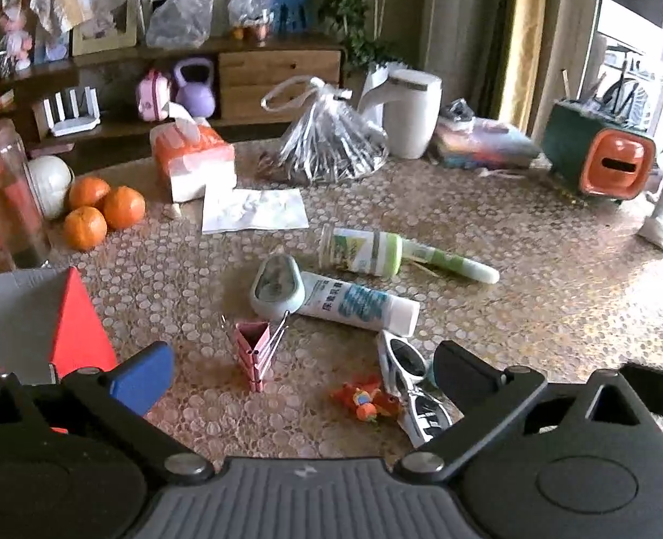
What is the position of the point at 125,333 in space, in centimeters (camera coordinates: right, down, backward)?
(-18.8, 6.1, -33.5)

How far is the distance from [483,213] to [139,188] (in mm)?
489

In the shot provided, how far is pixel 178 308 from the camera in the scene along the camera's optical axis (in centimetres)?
36.6

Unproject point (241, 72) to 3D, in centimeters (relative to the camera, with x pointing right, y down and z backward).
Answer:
(-35.1, -77.9, -144.4)

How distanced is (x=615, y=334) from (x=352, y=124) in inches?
17.73

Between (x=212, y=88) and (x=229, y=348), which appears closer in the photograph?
(x=229, y=348)

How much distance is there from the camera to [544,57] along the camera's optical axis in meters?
1.34

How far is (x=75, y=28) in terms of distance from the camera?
132.0 centimetres

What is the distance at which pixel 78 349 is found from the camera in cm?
22.2

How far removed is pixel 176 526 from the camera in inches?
1.68

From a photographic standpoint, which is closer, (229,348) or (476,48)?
(229,348)

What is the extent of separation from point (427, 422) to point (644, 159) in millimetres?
651

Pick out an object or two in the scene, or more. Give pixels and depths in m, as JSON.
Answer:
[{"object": "pale green oval case", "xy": [279, 285], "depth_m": 0.374}, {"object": "desk", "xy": [552, 266], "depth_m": 0.460}, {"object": "pink binder clip", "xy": [255, 347], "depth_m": 0.305}, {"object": "green-capped bottle", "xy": [360, 253], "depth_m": 0.396}, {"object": "green-and-white stick", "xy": [455, 264], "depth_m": 0.426}, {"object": "white-and-blue tube", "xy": [357, 304], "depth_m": 0.354}]

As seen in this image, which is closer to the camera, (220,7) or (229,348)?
(229,348)

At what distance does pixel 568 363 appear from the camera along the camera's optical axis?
345mm

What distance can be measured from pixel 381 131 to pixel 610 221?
42.2 centimetres

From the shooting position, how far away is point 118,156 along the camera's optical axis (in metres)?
1.55

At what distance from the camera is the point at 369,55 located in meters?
1.51
